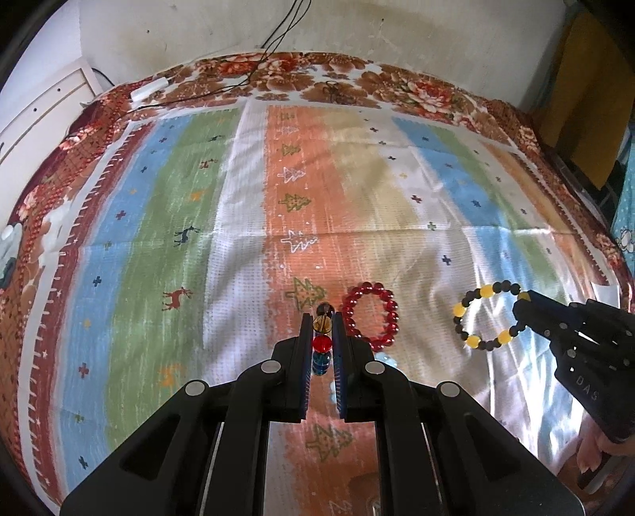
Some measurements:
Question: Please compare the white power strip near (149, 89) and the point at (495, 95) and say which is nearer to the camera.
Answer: the white power strip near (149, 89)

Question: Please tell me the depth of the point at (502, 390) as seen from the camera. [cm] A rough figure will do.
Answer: around 20 cm

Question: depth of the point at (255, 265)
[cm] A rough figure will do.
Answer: around 26 cm

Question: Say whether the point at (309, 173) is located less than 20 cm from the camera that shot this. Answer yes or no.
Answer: no

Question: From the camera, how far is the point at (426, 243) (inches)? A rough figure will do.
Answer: around 12 in

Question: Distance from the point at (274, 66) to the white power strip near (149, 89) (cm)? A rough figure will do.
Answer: around 45 cm

